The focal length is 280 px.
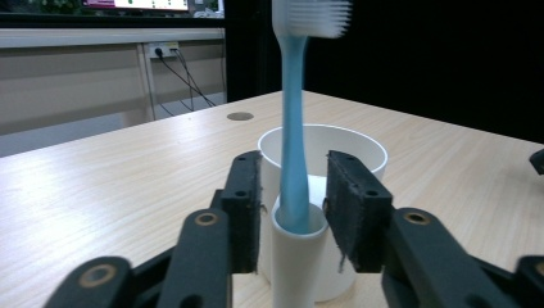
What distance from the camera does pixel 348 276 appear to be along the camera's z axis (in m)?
0.177

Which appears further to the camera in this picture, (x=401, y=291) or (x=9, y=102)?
(x=9, y=102)

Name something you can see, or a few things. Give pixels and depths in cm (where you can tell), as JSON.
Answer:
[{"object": "blue toothbrush", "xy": [295, 129]}, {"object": "white tube holder", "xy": [291, 255], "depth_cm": 8.5}]

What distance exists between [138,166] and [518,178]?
17.93 inches

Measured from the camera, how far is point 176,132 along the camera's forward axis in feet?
1.410

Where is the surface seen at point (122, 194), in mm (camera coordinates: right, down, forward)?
(-152, 41, 282)

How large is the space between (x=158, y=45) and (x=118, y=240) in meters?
1.436

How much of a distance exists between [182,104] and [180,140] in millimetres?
1354

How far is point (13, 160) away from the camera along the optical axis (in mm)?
344

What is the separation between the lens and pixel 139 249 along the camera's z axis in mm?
217

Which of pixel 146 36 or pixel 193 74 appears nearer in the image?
pixel 146 36

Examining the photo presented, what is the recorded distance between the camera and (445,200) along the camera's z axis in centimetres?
28.4

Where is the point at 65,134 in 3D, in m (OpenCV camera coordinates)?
(-0.987, -0.096, 1.323)

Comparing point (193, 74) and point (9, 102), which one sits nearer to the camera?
point (9, 102)

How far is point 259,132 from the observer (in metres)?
0.437

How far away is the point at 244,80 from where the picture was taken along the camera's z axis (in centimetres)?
142.8

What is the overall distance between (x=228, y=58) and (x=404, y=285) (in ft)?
4.648

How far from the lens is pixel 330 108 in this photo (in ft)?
1.834
